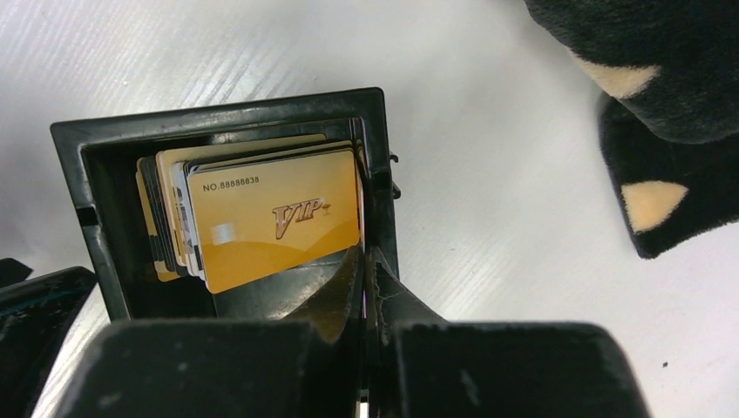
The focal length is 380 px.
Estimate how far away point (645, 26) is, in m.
0.132
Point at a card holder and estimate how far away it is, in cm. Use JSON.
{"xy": [101, 144], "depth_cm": 13.3}
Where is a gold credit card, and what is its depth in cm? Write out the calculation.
Position in the image: (275, 211)
Opposite edges: (197, 234), (357, 206)
Apparent size = √((357 - 197)² + (234 - 206)²) = 162 px
True size ≈ 6.2 cm
Depth = focal length × true size / apparent size = 380 × 6.2 / 162 = 14.5 cm
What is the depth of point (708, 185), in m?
0.232
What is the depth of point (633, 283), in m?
0.258
